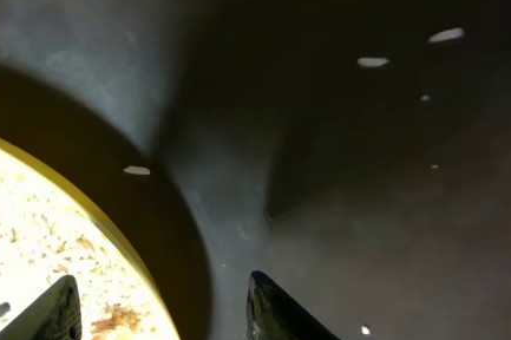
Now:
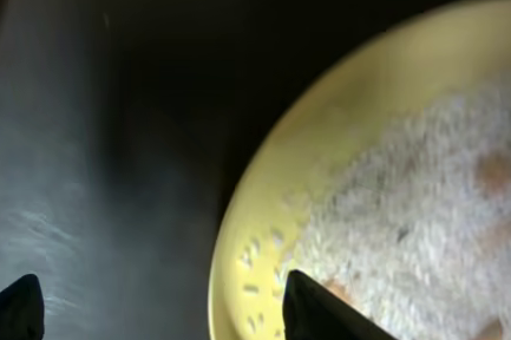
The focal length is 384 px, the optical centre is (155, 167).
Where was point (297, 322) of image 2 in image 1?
on the gripper
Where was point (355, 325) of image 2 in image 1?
on the gripper
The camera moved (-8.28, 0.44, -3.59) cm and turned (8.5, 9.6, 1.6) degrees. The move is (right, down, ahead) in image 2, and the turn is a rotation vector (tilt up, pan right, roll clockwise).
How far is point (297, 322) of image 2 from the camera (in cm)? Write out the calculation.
In image 1: it moves with the camera, so can't triangulate
Estimated depth ~ 8.6 cm
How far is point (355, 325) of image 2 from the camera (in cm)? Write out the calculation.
In image 1: it moves with the camera, so can't triangulate
Estimated depth ~ 6.6 cm
